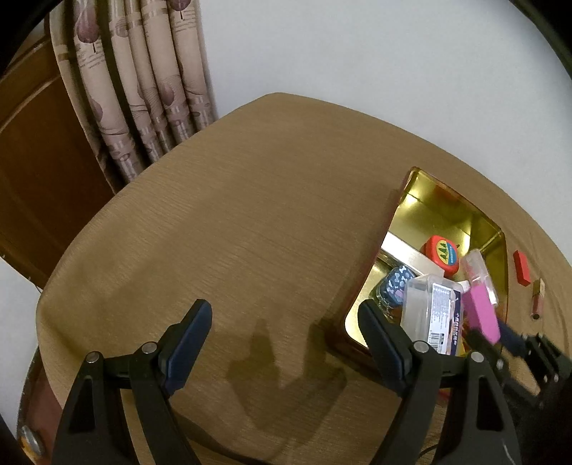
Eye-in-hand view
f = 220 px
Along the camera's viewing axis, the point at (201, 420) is 12 cm out.
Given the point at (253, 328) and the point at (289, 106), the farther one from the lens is the point at (289, 106).
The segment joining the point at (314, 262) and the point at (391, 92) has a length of 41 cm.
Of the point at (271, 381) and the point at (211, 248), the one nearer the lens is the point at (271, 381).
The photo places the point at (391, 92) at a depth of 34 cm.
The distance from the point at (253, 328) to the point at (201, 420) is 10 cm.
